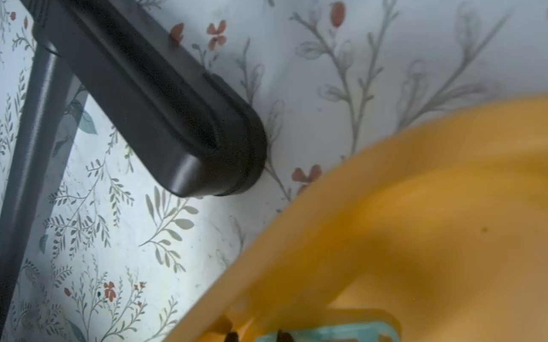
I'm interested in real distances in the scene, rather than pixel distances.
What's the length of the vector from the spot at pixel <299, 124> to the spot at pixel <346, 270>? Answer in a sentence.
The straight-line distance between the spot at pixel <299, 124> and the spot at pixel <346, 270> is 5.6 cm.
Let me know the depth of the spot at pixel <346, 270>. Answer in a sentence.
The scene depth at the spot at pixel <346, 270> is 10.8 cm.
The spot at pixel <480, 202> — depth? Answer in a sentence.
In camera coordinates, the spot at pixel <480, 202> has a depth of 8.9 cm.
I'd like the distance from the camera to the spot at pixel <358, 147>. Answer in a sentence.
From where the picture was taken, the spot at pixel <358, 147> is about 10.3 cm away.
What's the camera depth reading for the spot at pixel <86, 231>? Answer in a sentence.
Along the camera's viewing axis, the spot at pixel <86, 231> is 19.9 cm out.
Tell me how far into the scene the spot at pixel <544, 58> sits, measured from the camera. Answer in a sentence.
The spot at pixel <544, 58> appears at a camera distance of 7.9 cm.
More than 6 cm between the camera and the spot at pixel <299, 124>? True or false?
true
